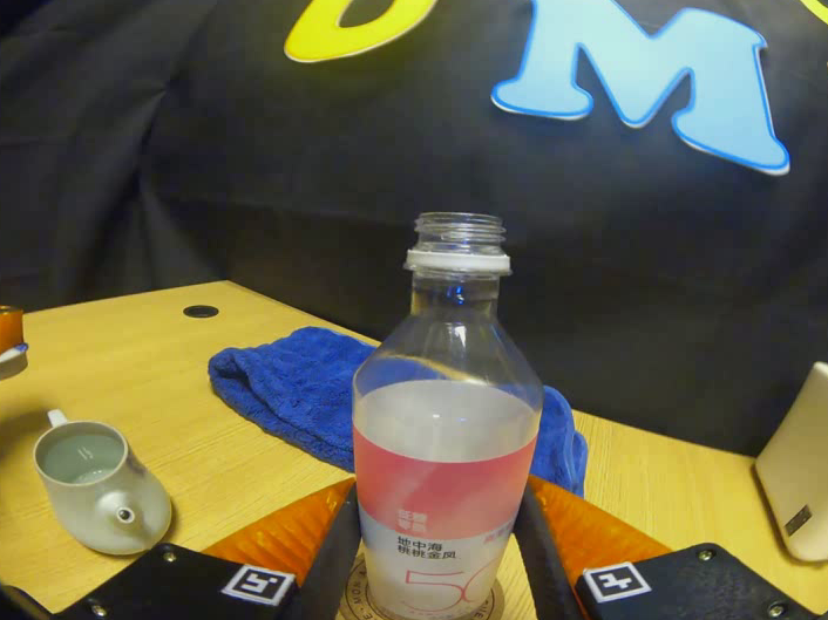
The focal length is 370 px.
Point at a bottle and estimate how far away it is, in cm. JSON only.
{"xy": [446, 382], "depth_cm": 8.7}
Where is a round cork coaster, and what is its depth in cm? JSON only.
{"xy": [357, 585], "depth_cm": 13.8}
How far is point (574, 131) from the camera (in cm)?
34.2
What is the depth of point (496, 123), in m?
0.376
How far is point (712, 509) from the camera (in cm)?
22.4
